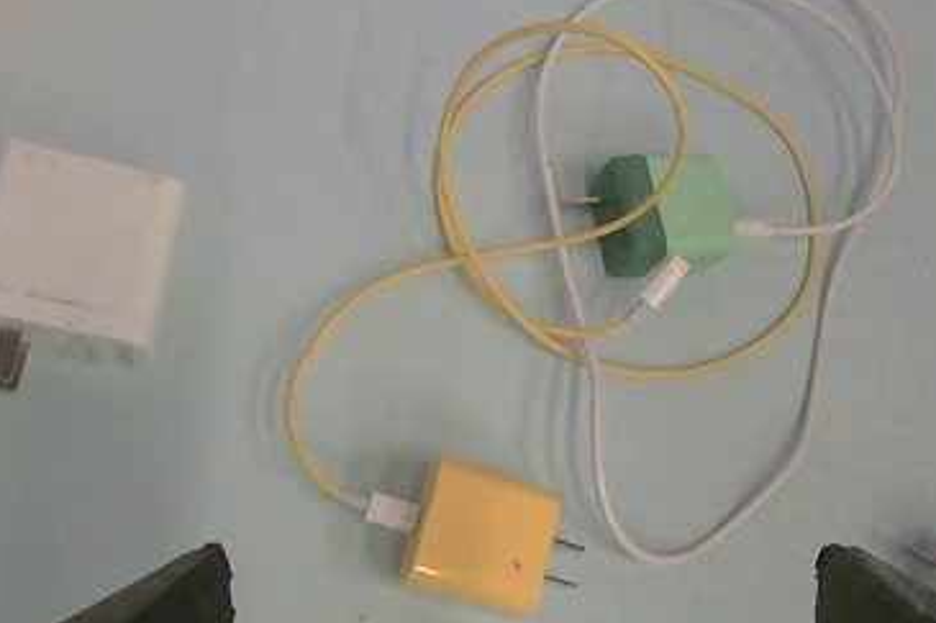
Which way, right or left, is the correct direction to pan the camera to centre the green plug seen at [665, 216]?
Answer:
right
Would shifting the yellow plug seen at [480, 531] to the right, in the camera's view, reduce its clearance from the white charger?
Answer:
no
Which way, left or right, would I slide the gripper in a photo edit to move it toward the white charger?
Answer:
left
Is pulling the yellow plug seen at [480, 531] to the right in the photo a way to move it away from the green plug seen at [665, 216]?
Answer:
no
